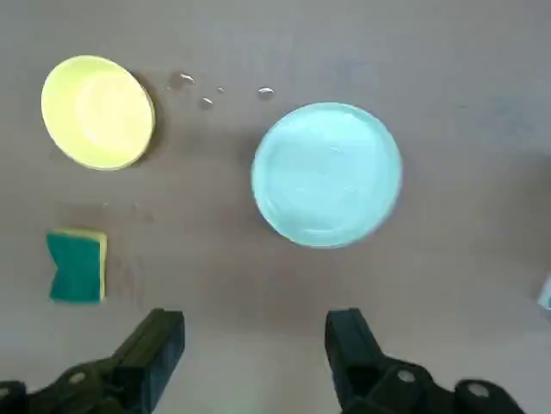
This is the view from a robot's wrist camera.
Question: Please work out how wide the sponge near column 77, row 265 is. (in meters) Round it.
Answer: 0.06 m

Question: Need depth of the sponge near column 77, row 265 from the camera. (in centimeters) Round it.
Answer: 45 cm

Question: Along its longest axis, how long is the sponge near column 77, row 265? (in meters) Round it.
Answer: 0.11 m

